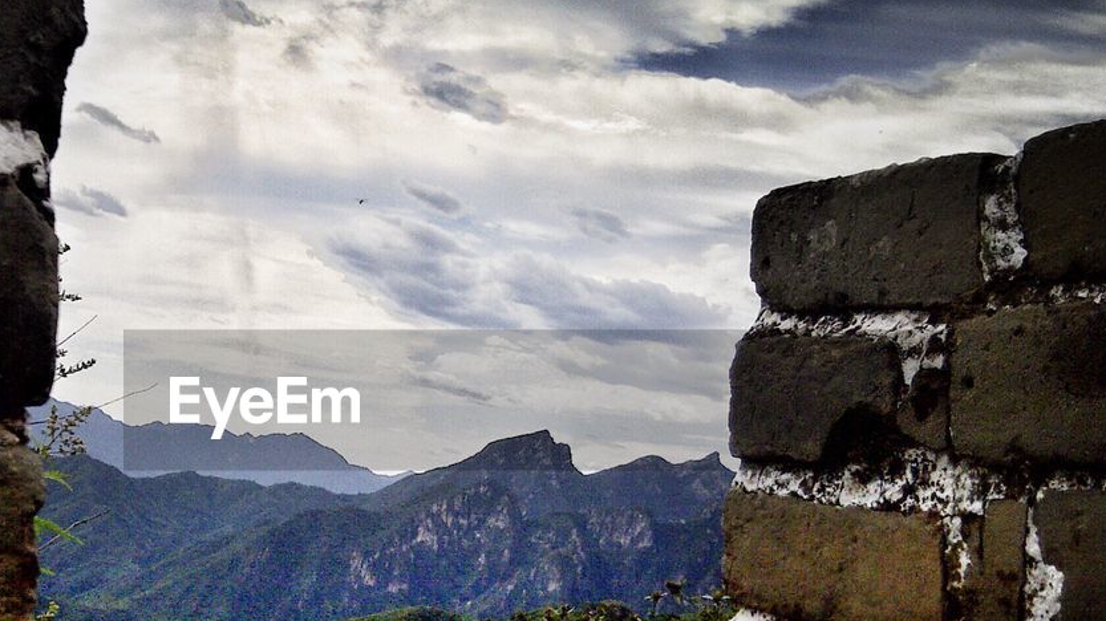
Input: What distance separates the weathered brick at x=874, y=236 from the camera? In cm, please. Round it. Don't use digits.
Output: One hundred three centimetres
